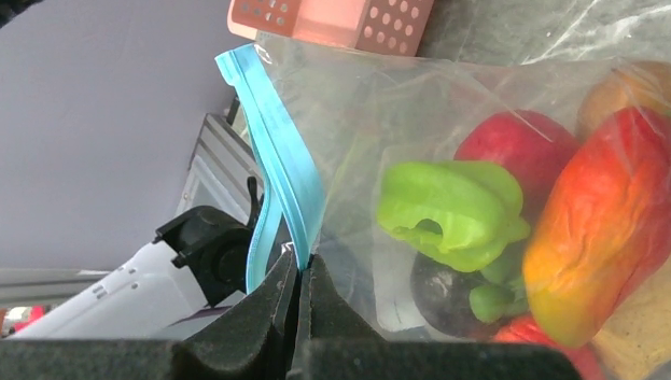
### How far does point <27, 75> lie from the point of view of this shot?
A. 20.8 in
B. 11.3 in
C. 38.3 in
A. 20.8 in

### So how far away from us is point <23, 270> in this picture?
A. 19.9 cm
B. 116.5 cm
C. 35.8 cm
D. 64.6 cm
D. 64.6 cm

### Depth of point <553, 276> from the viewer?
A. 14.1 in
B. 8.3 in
B. 8.3 in

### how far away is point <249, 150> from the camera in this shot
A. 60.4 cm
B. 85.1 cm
A. 60.4 cm

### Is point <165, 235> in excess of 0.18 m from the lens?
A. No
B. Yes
B. Yes

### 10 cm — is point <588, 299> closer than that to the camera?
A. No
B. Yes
A. No

